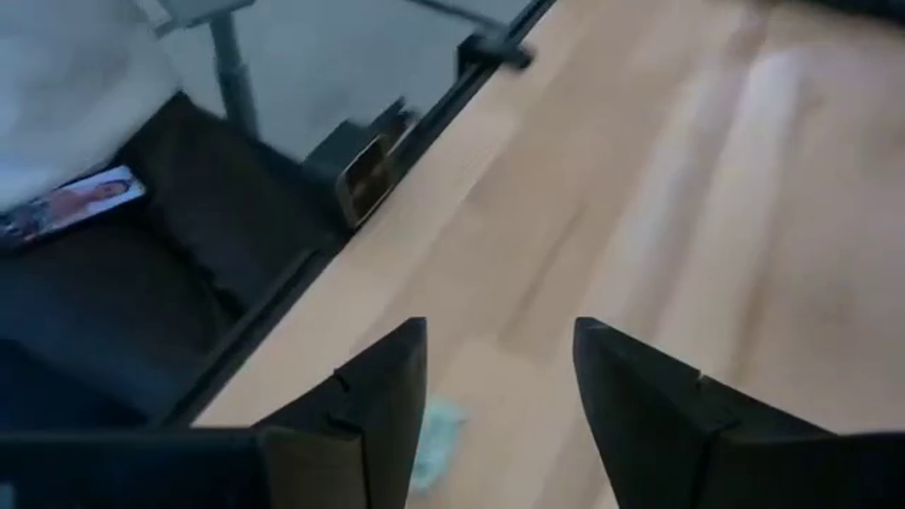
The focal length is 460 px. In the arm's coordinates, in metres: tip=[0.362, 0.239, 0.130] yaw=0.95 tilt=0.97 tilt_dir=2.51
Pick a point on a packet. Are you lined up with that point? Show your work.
Packet: pixel (440, 430)
Where the gripper would land if lowered vertically: (474, 455)
Offset right in the image ~ -0.016 m
Offset up in the image ~ 0.009 m
Image right, in the arm's axes = (cos(yaw), sin(yaw)) = (cos(0.95), sin(0.95)) = (0.582, 0.813)
Image up, in the arm's axes = (-sin(yaw), cos(yaw)) = (-0.813, 0.582)
Move = offset right * image right + offset up * image up = -0.016 * (0.582, 0.813) + 0.009 * (-0.813, 0.582) = (-0.017, -0.008) m
New position = tip + move = (0.362, 0.239) + (-0.017, -0.008) = (0.345, 0.231) m
Distance to move = sqrt((-0.017)**2 + (-0.008)**2) = 0.019 m
Lined up (within 0.02 m)? 0.019 < 0.02, so yes
